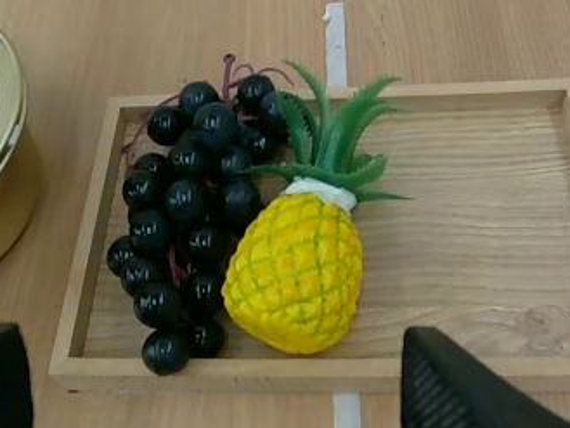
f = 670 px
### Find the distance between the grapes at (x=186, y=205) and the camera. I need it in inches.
Its depth is about 12.0 in.

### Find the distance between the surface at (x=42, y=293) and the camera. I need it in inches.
Its depth is about 14.0 in.

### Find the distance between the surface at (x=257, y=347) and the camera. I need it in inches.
Its depth is about 12.5 in.

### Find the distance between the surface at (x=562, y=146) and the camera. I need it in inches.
Its depth is about 13.8 in.

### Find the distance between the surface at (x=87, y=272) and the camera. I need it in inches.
Its depth is about 13.1 in.

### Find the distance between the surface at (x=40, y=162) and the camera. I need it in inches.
Its depth is about 15.2 in.

